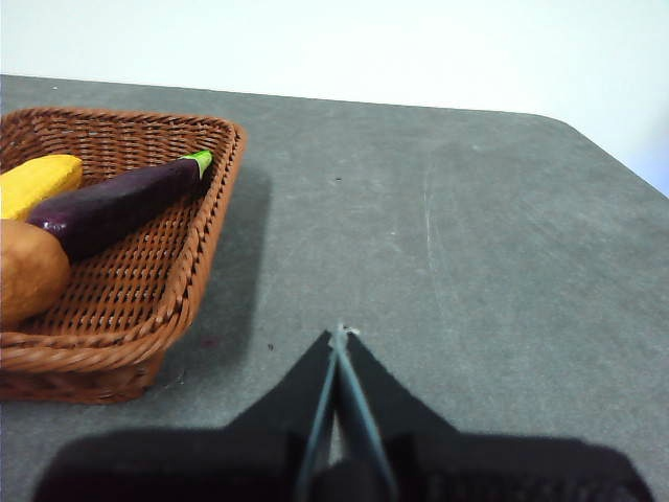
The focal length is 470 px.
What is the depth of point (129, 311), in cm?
28.9
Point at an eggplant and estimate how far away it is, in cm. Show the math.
Pixel: (115, 206)
Edges: (116, 176), (134, 231)
Apparent size = √((134 - 116)² + (231 - 176)²) = 58 px
Actual size ≈ 4.1 cm
Distance = focal length · actual size / apparent size = 470 · 4.1 / 58 = 33.2 cm
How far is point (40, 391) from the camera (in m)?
0.232
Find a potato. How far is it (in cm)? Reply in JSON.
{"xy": [28, 270], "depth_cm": 23.4}
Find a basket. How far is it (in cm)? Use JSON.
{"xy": [136, 293], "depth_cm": 30.2}
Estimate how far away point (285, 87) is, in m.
0.696
